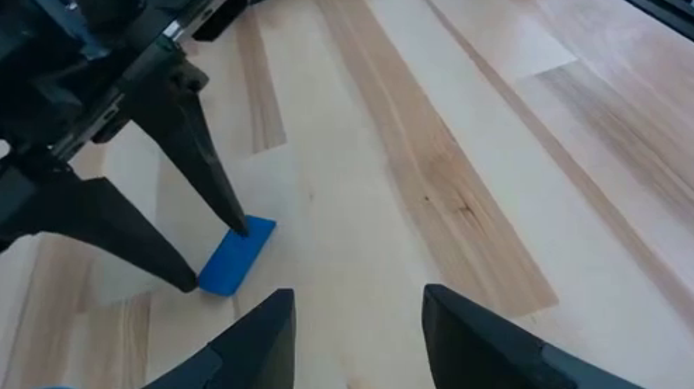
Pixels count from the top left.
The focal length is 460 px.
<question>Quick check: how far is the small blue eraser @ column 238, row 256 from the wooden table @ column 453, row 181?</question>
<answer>about 11 centimetres</answer>
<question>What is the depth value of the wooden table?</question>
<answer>about 23 centimetres</answer>
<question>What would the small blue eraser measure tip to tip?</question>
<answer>about 5 centimetres</answer>
